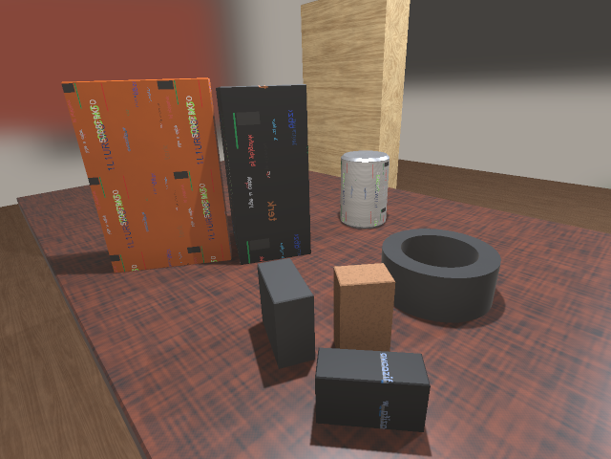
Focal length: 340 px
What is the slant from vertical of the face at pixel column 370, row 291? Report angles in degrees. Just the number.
0
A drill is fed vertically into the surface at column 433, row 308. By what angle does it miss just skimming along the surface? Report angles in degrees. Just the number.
0
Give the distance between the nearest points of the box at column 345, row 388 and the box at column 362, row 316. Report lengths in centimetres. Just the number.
2.7
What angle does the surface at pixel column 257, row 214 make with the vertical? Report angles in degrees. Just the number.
0
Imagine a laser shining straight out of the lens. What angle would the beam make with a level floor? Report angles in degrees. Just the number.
23
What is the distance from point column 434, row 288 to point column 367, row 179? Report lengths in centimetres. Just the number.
23.1
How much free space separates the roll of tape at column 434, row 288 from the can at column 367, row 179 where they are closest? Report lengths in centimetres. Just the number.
11.9
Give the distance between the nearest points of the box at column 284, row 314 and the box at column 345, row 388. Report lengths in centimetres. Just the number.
3.0
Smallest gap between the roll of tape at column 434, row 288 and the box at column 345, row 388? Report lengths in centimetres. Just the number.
9.5
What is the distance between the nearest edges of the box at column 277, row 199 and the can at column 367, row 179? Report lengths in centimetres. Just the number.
7.9
